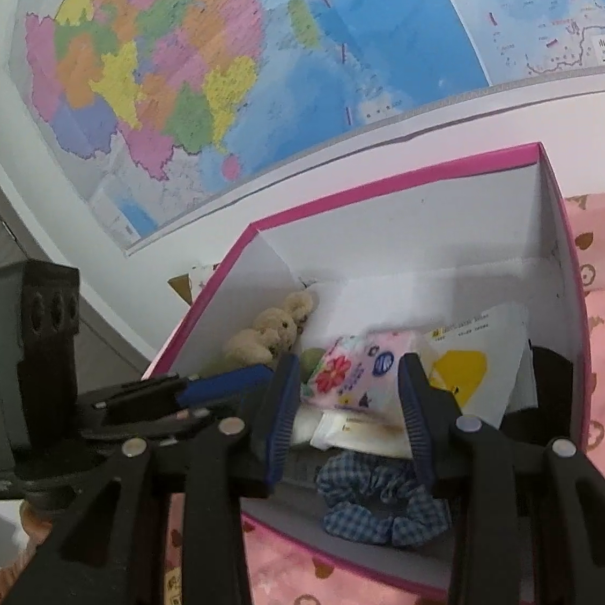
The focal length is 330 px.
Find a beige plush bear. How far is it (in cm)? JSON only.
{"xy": [275, 319], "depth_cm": 30.5}
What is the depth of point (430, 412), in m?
0.084
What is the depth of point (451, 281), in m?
0.285
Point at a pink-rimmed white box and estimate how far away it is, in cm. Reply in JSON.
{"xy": [430, 247], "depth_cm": 28.4}
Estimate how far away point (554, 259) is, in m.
0.233
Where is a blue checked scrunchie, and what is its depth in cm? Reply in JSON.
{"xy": [350, 479], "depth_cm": 17.5}
